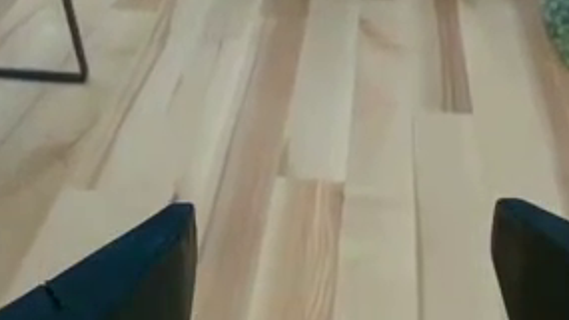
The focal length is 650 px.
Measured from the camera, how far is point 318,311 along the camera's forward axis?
0.349m

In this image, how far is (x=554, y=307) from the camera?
0.087 meters

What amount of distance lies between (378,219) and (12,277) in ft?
0.696

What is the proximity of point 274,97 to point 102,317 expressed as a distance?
0.420 meters

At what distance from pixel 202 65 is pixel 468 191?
0.226 metres

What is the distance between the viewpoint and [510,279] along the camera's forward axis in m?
0.100

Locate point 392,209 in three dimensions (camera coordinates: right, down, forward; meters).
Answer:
(0.066, 0.030, 0.403)

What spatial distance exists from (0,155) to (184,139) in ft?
0.402

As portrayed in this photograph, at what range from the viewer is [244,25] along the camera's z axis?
21.88 inches

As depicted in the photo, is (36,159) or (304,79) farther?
(304,79)

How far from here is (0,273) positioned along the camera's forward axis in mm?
364

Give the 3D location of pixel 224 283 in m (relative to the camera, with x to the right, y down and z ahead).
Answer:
(-0.033, 0.067, 0.361)

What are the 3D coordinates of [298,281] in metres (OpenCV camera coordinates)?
(0.008, 0.066, 0.363)

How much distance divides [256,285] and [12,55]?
299 mm

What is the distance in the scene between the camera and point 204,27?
552 mm

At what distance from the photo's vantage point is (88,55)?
0.520m

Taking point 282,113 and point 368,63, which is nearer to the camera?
point 282,113

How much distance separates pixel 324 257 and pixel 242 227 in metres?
0.053

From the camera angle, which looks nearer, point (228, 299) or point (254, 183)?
point (228, 299)

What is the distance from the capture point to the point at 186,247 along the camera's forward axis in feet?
0.317

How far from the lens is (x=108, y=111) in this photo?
46.8 cm

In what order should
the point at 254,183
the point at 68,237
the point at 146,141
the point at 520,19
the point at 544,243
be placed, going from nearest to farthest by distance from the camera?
the point at 544,243, the point at 68,237, the point at 254,183, the point at 146,141, the point at 520,19

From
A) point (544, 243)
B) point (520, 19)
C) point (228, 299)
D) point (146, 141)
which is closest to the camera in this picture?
point (544, 243)
